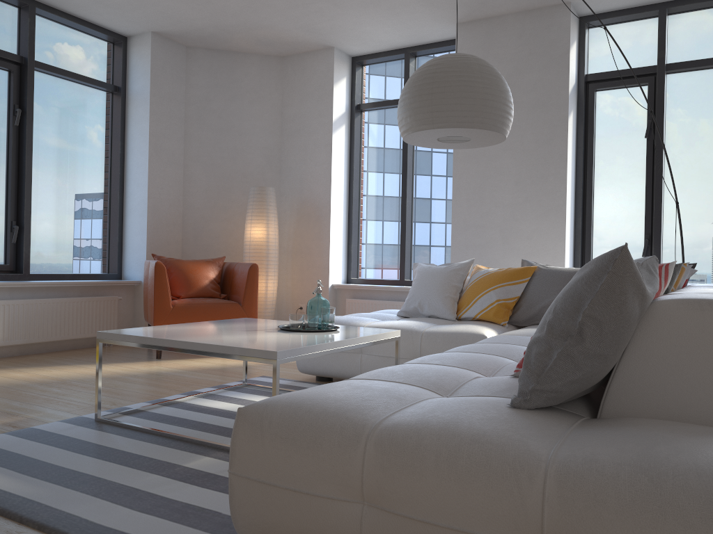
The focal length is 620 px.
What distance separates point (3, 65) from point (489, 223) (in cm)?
431

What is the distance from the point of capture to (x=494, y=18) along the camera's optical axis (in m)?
5.39

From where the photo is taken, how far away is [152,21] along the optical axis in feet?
18.6

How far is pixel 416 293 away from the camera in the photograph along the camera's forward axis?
4.44 m

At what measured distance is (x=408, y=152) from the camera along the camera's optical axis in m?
6.19

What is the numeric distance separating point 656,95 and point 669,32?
0.53m

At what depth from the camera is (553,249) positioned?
16.8 ft

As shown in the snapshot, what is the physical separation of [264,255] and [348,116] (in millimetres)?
1751

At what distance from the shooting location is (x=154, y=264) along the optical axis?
4.97 metres

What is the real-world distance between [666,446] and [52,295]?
514 centimetres

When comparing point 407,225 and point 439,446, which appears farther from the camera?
point 407,225

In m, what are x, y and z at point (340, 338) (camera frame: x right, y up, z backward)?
(-0.08, -0.34, -2.91)

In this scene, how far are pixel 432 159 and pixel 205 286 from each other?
100 inches

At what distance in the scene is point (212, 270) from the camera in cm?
555

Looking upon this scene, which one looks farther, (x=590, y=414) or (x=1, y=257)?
(x=1, y=257)

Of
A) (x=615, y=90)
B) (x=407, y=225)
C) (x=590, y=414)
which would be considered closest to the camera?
(x=590, y=414)

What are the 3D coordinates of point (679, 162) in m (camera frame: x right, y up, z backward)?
(2.65, 0.86, -5.07)

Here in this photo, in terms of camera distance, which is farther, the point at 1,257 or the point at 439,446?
the point at 1,257

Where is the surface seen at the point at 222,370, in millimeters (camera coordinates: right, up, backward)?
(-985, -760, -4539)

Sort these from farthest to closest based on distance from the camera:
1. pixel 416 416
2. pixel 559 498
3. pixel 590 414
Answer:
pixel 590 414 > pixel 416 416 > pixel 559 498

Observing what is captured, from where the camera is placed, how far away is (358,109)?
6548 mm

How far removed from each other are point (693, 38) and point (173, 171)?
4816mm

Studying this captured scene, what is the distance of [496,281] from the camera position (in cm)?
414
